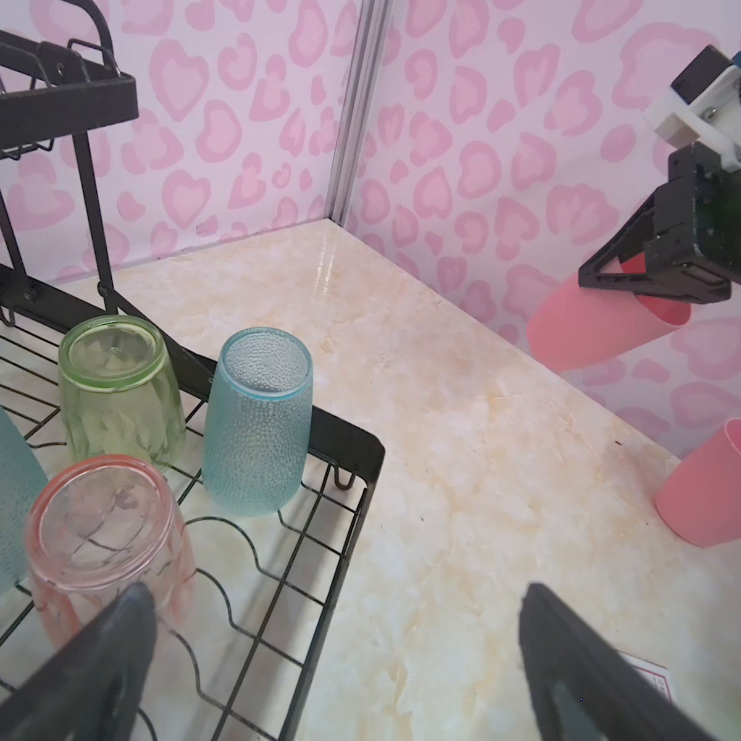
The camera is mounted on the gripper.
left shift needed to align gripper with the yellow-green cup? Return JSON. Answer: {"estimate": true}
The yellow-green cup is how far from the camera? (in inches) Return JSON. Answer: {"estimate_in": 9.9}
